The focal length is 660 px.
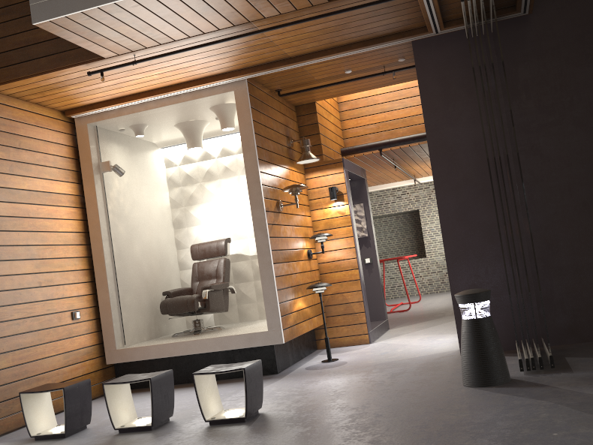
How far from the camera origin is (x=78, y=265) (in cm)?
704

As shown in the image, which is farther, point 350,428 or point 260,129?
point 260,129

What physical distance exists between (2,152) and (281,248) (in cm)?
282

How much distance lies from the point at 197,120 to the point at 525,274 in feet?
14.3

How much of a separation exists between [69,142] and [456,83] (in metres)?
4.10

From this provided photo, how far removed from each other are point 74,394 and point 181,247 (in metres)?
3.66

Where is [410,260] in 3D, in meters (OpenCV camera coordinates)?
(2.73, 0.89, 15.72)

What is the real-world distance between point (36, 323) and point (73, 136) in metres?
2.15

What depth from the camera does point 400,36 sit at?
6156mm

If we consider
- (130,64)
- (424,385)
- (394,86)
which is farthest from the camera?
(394,86)

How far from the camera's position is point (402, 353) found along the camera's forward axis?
22.6ft

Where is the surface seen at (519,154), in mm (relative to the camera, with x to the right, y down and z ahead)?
(2071, -633, 6107)

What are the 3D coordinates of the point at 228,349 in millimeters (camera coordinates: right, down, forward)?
(-687, 1287, 6750)

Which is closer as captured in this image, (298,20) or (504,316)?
(298,20)

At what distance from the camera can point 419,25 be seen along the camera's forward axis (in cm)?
604

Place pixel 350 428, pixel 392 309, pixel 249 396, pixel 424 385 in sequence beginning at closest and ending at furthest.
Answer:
pixel 350 428, pixel 249 396, pixel 424 385, pixel 392 309

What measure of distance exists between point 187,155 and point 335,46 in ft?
10.3

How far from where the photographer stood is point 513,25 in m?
6.15

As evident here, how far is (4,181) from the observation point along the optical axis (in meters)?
6.19

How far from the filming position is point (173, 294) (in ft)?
26.0

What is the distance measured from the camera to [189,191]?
8.75m

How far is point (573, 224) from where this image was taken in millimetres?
5957

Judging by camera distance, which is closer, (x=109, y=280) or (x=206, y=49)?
(x=206, y=49)
